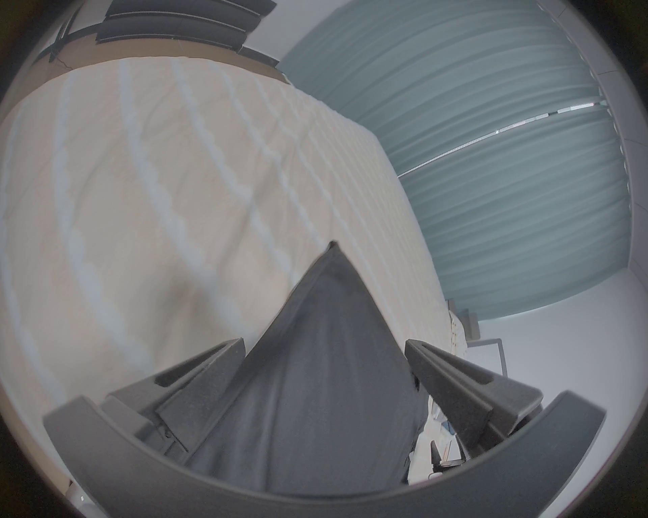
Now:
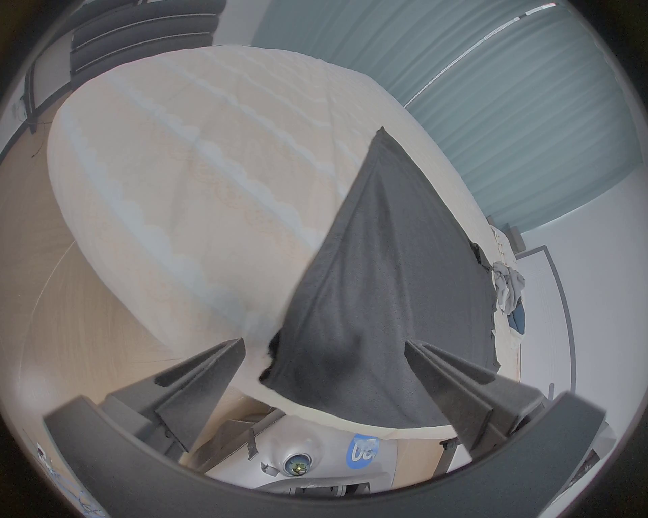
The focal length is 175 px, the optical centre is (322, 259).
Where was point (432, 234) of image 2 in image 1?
[346, 413]
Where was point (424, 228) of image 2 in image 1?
[332, 415]
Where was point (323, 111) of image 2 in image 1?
[235, 217]
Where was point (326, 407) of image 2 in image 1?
out of view
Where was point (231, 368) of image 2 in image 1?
on the gripper
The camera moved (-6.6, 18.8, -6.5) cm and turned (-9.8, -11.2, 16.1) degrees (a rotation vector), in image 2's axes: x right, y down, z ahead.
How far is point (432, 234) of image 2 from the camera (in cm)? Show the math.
Same point in image 1: (346, 413)
Lens distortion: too large to triangulate
Depth ≈ 26.0 cm
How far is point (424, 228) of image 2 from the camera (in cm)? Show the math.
Same point in image 1: (332, 415)
Lens distortion: too large to triangulate
Depth ≈ 24.6 cm
